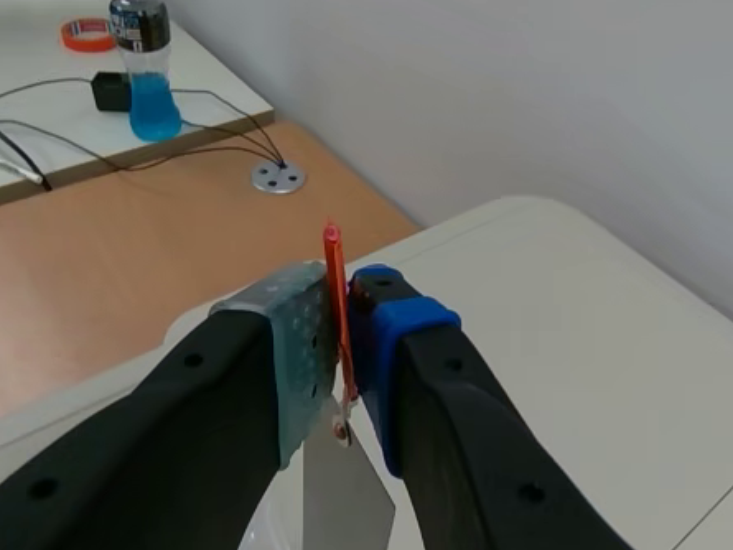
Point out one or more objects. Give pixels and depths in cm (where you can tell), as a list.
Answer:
- plate (348, 544)
- orange tape roll (88, 35): 111.2 cm
- orange handle (338, 297): 12.5 cm

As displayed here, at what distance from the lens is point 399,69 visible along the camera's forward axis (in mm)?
766

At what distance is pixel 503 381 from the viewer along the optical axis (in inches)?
16.46

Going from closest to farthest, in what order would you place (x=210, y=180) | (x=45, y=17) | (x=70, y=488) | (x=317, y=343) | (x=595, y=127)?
(x=70, y=488), (x=317, y=343), (x=595, y=127), (x=210, y=180), (x=45, y=17)

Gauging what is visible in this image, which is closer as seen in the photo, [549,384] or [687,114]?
[549,384]

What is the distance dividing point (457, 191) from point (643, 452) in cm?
44.6

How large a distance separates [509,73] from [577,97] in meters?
0.082

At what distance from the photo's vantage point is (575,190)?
630 mm

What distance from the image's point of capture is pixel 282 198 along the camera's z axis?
2.876 ft

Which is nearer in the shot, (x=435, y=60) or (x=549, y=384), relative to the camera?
(x=549, y=384)

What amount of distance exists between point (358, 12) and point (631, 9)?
1.212ft

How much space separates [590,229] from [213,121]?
63.1 cm

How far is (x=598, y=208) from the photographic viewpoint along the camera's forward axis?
615 millimetres

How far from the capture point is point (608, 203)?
605mm

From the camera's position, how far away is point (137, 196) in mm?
851

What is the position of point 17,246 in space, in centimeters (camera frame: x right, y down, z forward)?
(-40.5, -3.3, 76.8)

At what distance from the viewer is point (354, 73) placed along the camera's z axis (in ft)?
2.754

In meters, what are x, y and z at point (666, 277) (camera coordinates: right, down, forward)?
(0.240, 0.002, 0.503)
